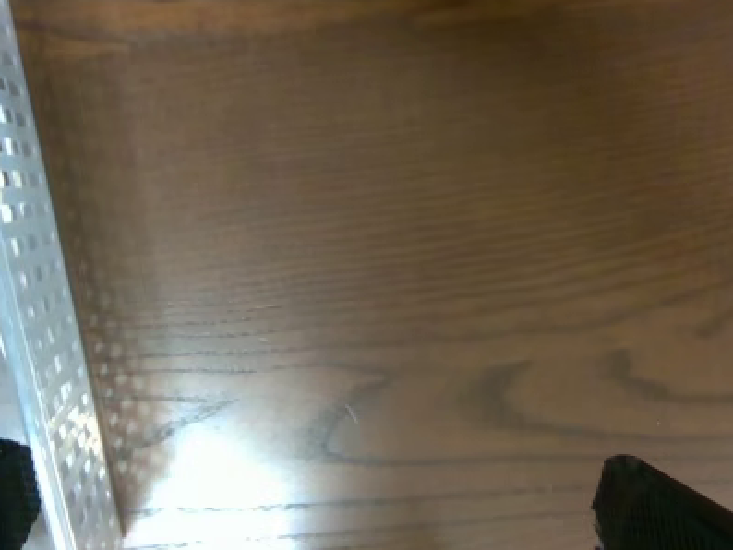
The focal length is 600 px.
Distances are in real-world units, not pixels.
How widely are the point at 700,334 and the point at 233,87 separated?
28.5cm

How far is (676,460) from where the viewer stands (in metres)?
0.36

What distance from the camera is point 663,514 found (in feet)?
0.27

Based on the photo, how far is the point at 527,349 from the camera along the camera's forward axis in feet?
1.09

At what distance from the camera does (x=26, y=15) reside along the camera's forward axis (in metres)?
0.27

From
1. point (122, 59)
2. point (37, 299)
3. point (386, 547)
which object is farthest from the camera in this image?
point (386, 547)

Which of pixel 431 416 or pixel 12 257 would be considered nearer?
pixel 12 257

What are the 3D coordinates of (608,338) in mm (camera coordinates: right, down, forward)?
(131, 35, 340)

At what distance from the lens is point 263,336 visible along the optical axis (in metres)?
0.31

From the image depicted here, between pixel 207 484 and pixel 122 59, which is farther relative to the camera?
pixel 207 484

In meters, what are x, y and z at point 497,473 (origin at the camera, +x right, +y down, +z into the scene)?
(0.072, 0.111, 0.342)

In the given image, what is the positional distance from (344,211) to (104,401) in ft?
0.52

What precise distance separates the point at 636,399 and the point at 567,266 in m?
0.09

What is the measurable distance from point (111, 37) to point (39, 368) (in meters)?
0.16

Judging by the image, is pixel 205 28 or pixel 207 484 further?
pixel 207 484

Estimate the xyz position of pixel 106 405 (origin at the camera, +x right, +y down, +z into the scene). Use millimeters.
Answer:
(-135, 68, 300)

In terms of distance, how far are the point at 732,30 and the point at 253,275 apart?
0.904 feet

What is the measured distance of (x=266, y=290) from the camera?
0.999ft

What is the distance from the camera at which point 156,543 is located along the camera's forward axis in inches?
12.45

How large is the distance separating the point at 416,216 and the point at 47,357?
18.5cm

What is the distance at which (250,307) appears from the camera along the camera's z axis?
305 mm

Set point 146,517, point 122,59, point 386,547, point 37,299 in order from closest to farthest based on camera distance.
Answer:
point 37,299 → point 122,59 → point 146,517 → point 386,547

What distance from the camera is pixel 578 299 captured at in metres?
0.33
